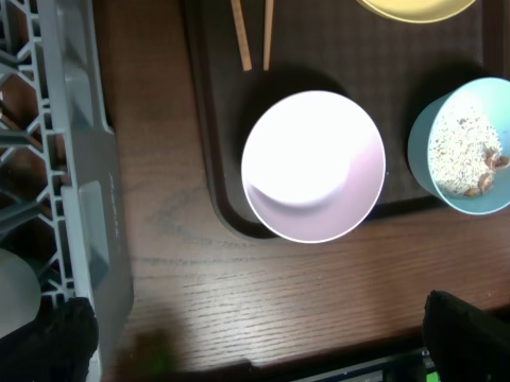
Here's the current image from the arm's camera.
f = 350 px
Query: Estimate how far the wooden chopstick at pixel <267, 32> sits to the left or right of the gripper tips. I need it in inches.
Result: 0.5 in to the right
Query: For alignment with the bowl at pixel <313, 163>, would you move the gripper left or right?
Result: right
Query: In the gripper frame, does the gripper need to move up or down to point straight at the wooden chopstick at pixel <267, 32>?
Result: up
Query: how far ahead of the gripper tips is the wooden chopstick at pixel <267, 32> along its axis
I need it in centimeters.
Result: roughly 25.3 cm
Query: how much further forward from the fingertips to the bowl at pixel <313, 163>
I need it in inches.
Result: roughly 8.7 in
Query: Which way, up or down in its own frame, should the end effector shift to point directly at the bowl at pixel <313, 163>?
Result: down
